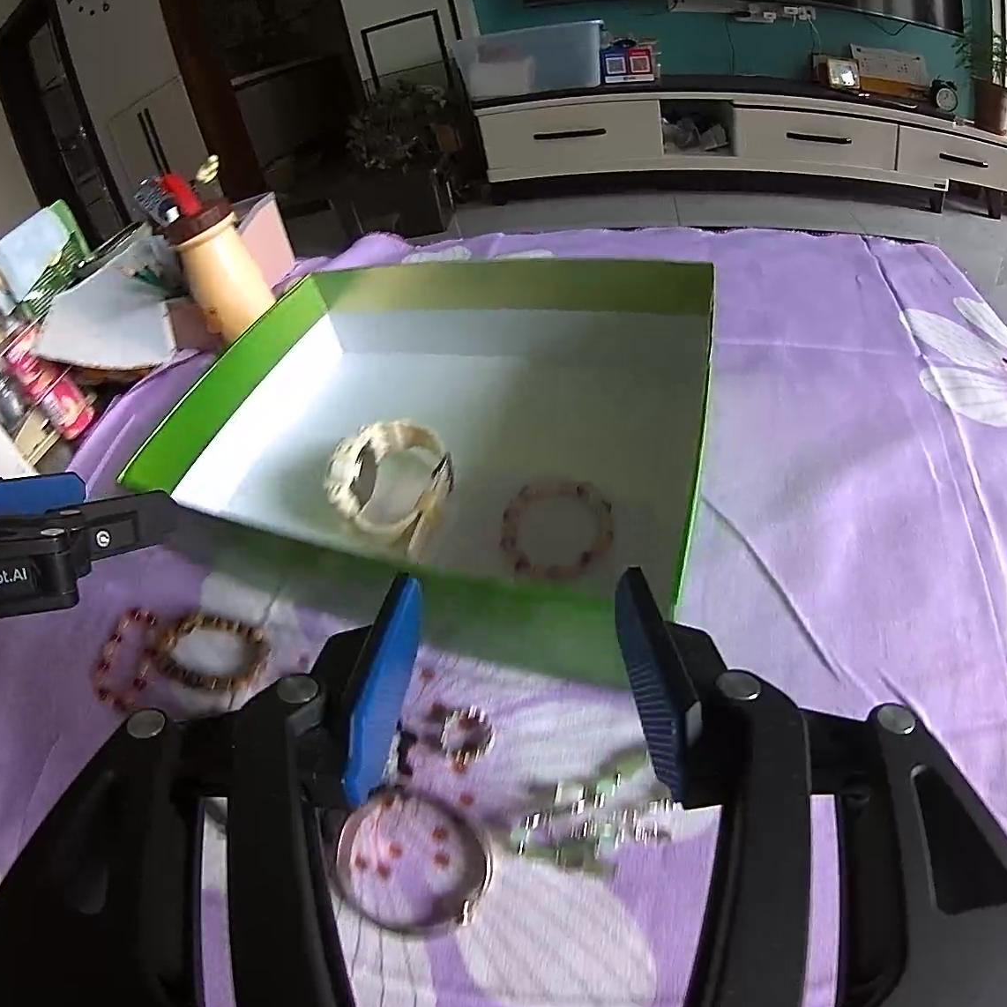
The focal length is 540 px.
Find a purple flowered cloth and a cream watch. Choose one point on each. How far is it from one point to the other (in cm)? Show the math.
Purple flowered cloth: pixel (883, 491), depth ≈ 23.2 cm
Cream watch: pixel (390, 487), depth ≈ 29.2 cm
Gap in the image plane ≈ 25.7 cm
Depth gap = 29.2 - 23.2 = 6.0 cm
Total distance = √(gap in the image plane² + depth gap²) = √(25.7² + 6.0²) = 26.4 cm
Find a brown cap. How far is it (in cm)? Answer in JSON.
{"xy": [201, 223], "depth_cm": 36.5}
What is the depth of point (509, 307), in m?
0.33
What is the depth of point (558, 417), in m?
0.31
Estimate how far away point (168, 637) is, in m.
0.23
